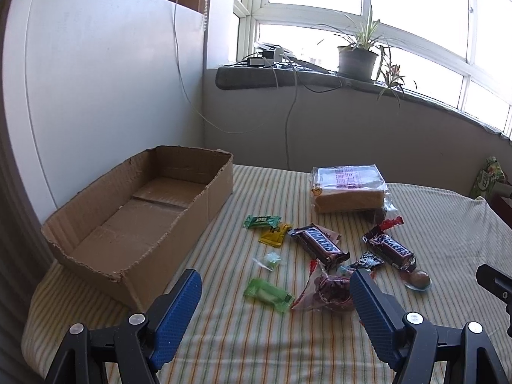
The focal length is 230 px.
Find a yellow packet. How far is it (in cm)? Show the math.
Location: (272, 237)
Edge pixels: (268, 245), (281, 223)
Apparent size = √((281 - 268)² + (245 - 223)²) = 26 px
True size ≈ 3.2 cm
Depth = focal length × true size / apparent size = 230 × 3.2 / 26 = 28.3 cm
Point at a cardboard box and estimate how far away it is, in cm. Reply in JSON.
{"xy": [124, 234], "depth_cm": 25.5}
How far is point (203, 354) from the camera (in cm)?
15.6
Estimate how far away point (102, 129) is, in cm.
28.4
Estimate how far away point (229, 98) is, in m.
0.684
